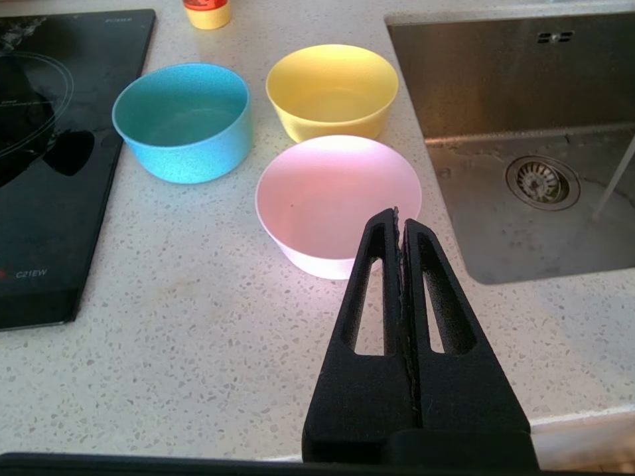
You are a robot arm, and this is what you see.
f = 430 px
Prompt: At what distance from the camera does the light blue bowl at column 180, row 113 appear? Answer in a sentence.
Response: The range from the camera to the light blue bowl at column 180, row 113 is 41.9 cm.

Prompt: What distance is the yellow bowl at column 334, row 81 from the camera at? Answer in a sentence.
Response: Relative to the camera, the yellow bowl at column 334, row 81 sits at a depth of 44.9 cm.

Prompt: Is the drain strainer at column 543, row 181's width under 20 cm?
Response: Yep

Prompt: How much distance separates the camera from the pink bowl at column 336, row 178? Answer in a sentence.
Response: From the look of it, the pink bowl at column 336, row 178 is 36.9 cm from the camera.

Prompt: Estimate the distance that separates the pink bowl at column 336, row 178 and the light blue bowl at column 180, row 113. Answer in a sentence.
Response: From the pink bowl at column 336, row 178 to the light blue bowl at column 180, row 113 it is 17.6 cm.

